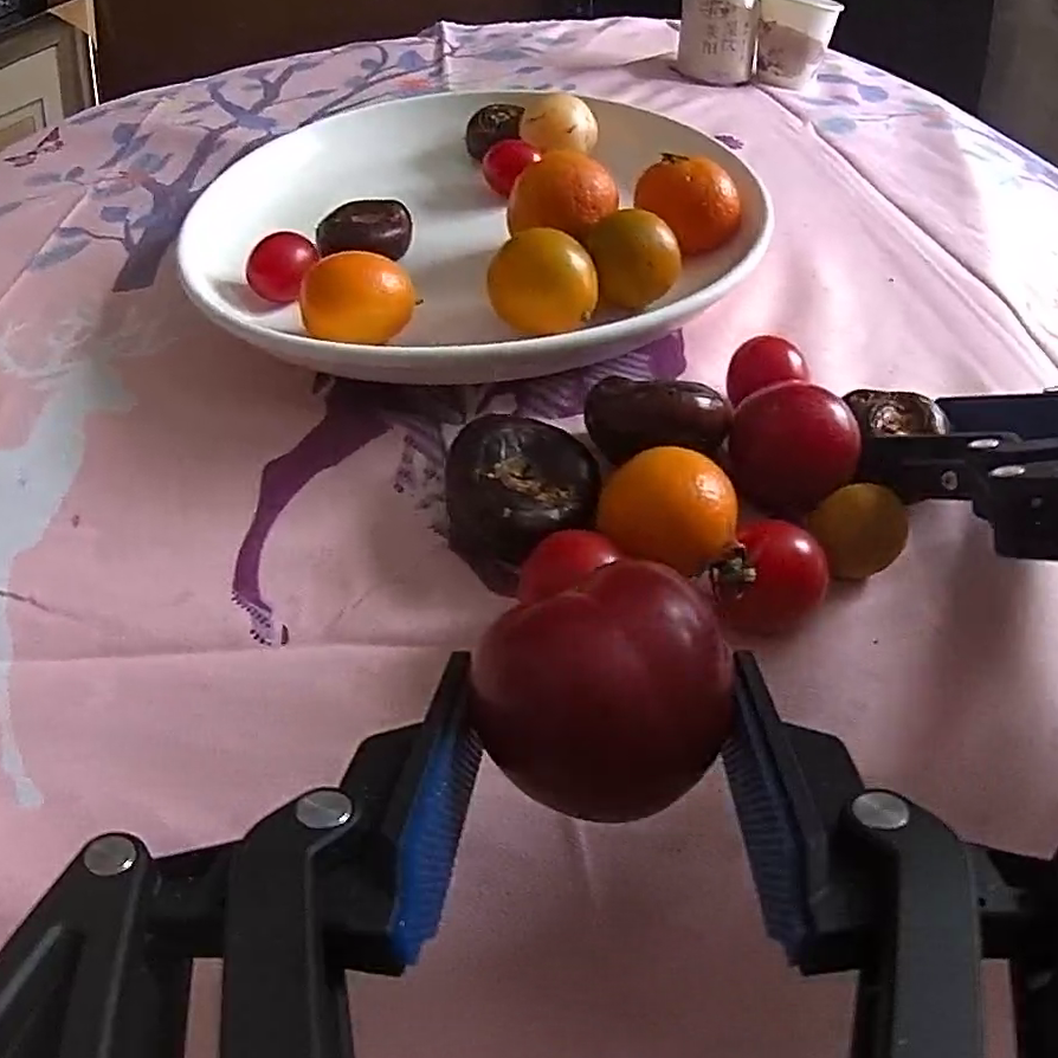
width of the red tomato at <606, 684> more than 26 mm?
[1] No
[2] Yes
Answer: 2
In the wrist camera's frame, what's the left/right, up/down and forward/back translation from the paper cup at <797, 21> to the red tomato at <606, 684>?
[1] 162 mm left, 416 mm up, 395 mm back
[2] 162 mm left, 416 mm down, 395 mm back
[3] 162 mm right, 416 mm down, 395 mm back
[4] 162 mm right, 416 mm up, 395 mm back
Answer: 2
In the image, is the red tomato at <606, 684> down or up with respect to the white plate at <402, 149>?
[1] down
[2] up
Answer: 1
Compared to the white plate at <402, 149>, is the paper cup more to the left or to the right in this photo?
[1] right
[2] left
Answer: 1
To reach where the red tomato at <606, 684> sits, must the white plate at <402, 149> move closer to the camera or farther from the camera?
[1] closer
[2] farther
Answer: 1
